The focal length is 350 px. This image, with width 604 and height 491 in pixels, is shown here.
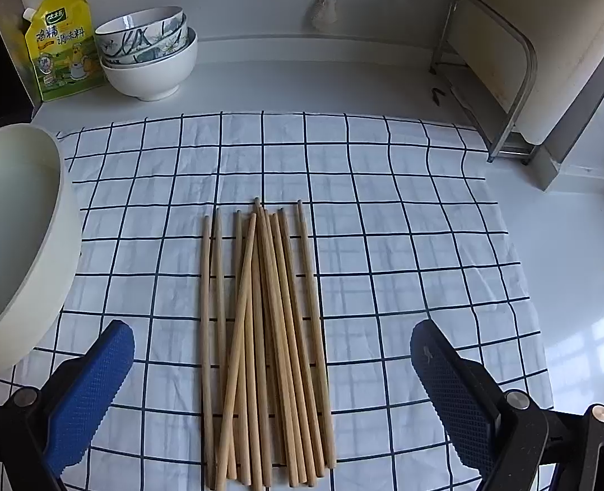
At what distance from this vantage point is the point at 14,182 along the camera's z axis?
0.956 feet

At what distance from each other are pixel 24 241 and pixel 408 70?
58.0 cm

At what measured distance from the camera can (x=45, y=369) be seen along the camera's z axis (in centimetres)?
22.3

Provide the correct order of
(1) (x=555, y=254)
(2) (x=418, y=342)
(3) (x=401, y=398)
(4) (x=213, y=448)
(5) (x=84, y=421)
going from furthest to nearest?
(1) (x=555, y=254)
(3) (x=401, y=398)
(4) (x=213, y=448)
(2) (x=418, y=342)
(5) (x=84, y=421)

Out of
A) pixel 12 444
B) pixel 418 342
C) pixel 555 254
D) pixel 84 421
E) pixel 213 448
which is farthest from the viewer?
pixel 555 254

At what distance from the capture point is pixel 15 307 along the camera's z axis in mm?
176

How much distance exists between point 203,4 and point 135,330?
439 millimetres

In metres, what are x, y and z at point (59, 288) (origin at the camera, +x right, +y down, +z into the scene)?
(-0.200, 0.037, 0.233)

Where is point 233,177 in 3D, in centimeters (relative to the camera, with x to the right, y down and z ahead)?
(-6.9, -6.9, 34.3)

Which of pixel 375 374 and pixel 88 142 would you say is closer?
pixel 375 374

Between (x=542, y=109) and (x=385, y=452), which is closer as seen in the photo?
(x=385, y=452)

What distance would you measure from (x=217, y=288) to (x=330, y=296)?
0.308 feet

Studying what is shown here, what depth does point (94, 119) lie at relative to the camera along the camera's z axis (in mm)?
394

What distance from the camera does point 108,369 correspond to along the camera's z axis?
8.5 centimetres

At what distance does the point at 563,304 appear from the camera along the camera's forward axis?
0.294 metres

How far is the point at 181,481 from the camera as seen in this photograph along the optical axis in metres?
0.196

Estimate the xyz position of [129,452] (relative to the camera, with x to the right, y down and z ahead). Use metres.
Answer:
(-0.125, 0.158, 0.201)

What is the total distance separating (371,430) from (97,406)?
0.211 m

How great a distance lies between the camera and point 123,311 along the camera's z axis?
26.0cm

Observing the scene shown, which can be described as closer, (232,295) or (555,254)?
(232,295)

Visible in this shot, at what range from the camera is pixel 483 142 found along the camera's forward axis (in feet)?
1.186

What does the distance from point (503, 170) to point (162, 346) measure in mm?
436

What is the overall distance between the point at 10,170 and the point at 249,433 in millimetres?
396
